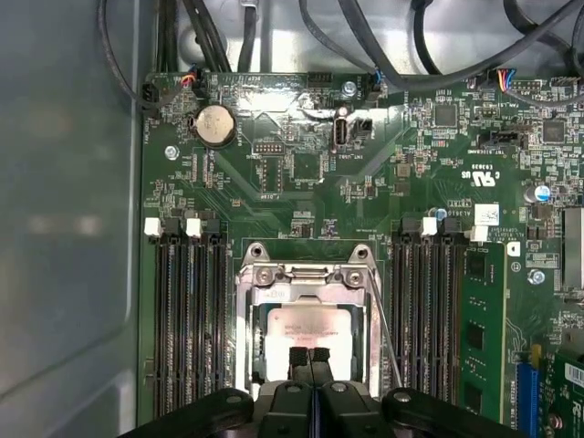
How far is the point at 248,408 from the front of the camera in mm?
105

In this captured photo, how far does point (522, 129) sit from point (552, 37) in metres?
0.05

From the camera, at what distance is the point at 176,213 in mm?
193

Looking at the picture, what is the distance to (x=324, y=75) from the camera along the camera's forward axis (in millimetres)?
193

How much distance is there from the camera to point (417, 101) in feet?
0.63

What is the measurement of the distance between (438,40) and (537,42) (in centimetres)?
5.4

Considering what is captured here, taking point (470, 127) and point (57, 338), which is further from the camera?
point (470, 127)

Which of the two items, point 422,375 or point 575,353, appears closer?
point 575,353

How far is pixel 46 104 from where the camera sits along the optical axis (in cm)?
12.3

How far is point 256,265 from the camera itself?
0.617ft

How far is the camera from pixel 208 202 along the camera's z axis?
19.4cm

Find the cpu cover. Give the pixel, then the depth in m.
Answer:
(246, 333), 0.189 m

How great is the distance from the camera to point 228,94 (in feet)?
0.64

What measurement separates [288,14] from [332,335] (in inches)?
7.13

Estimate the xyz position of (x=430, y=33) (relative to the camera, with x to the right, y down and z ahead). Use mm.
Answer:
(81, -109, 206)

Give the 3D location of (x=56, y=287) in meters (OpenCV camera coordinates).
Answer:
(-0.085, 0.024, 0.130)

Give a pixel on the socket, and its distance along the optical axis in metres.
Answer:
[360, 253], 0.191 metres

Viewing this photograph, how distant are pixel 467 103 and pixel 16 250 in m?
0.21

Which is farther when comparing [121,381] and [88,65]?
[121,381]
